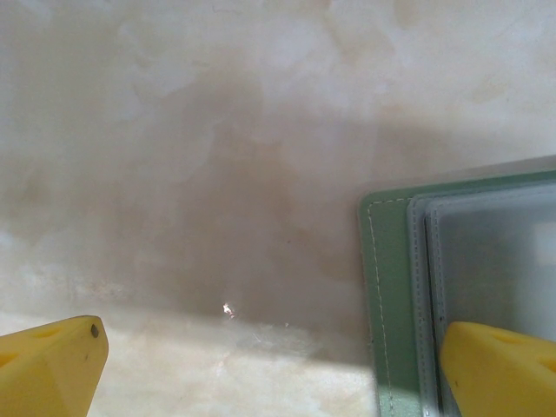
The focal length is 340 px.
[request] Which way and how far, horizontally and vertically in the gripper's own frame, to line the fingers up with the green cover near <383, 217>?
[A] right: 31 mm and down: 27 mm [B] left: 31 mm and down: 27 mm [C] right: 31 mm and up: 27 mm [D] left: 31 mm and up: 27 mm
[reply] C
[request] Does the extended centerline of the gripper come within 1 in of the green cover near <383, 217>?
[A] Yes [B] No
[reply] B
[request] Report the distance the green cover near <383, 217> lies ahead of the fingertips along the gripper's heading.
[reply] 19 mm.
